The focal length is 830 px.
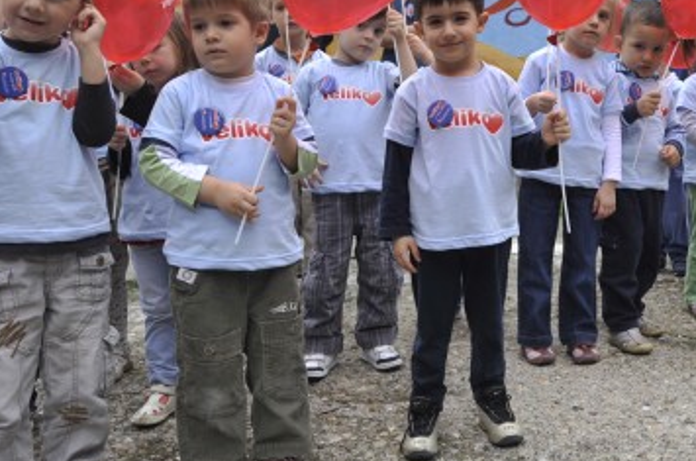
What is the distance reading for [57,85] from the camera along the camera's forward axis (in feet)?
7.73

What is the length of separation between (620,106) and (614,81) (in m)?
0.11

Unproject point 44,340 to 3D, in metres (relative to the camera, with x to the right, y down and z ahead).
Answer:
(-0.82, 0.30, 2.41)

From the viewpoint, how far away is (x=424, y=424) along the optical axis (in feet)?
8.39

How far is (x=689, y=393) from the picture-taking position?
2881mm

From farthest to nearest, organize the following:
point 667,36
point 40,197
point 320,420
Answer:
point 667,36
point 320,420
point 40,197

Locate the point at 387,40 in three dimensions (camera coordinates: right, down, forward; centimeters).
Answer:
(18, -88, 378)

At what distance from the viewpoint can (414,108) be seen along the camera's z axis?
2.61 meters

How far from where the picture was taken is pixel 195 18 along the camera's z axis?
94.6 inches

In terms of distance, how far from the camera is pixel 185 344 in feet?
7.92

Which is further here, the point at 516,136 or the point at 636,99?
the point at 636,99

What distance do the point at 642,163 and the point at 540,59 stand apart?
0.68 metres

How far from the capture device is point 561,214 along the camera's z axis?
3.43 meters

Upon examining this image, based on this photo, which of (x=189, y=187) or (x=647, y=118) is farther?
(x=647, y=118)

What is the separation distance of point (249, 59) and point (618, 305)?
194cm

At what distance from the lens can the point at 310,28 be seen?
252 centimetres

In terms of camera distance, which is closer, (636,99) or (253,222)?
(253,222)

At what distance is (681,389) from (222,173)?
5.93 feet

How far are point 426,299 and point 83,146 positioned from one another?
1.09m

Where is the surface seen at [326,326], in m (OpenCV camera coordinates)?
(-0.08, 0.38, 3.36)

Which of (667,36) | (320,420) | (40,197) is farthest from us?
(667,36)

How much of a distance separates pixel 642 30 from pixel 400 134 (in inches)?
60.2

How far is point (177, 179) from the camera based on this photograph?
7.64ft
